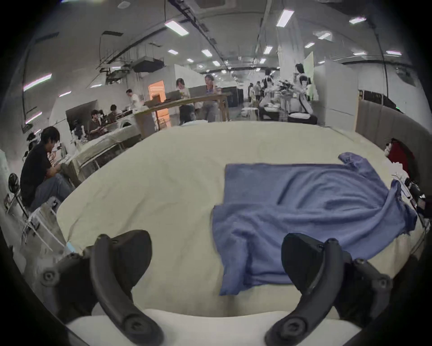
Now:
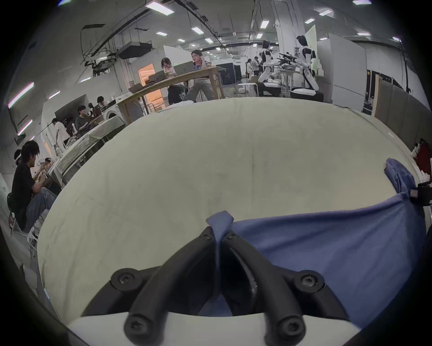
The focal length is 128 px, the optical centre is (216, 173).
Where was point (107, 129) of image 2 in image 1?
[126, 135]
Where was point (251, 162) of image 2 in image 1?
[257, 152]
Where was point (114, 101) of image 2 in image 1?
[130, 111]
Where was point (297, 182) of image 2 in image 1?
[278, 158]
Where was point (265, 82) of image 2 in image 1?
[266, 107]
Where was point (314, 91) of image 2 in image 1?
[308, 115]
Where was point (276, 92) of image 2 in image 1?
[275, 116]
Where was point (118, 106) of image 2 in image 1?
[134, 116]
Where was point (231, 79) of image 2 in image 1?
[234, 102]
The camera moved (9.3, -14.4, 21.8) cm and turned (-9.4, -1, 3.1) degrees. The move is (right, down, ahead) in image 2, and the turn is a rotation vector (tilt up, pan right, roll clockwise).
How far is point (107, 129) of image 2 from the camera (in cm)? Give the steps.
Match in image 1: (126, 135)
Lens distortion: too large to triangulate
Depth by eye ≈ 119.5 cm
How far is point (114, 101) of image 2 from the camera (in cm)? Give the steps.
Match in image 1: (130, 111)
Lens distortion: too large to triangulate
Depth by eye ≈ 150.8 cm
